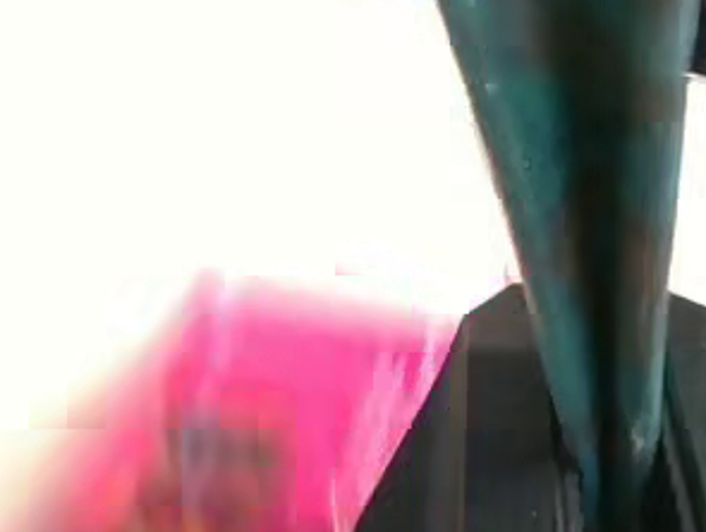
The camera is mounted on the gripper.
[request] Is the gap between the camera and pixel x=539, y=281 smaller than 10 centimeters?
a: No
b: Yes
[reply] b
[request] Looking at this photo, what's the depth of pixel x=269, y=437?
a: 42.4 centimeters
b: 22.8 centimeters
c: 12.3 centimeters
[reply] b
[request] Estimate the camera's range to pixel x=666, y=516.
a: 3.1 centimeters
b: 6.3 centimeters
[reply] b
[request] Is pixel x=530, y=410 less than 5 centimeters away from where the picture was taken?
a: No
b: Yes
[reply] a
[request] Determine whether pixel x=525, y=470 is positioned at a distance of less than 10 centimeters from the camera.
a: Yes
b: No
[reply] a
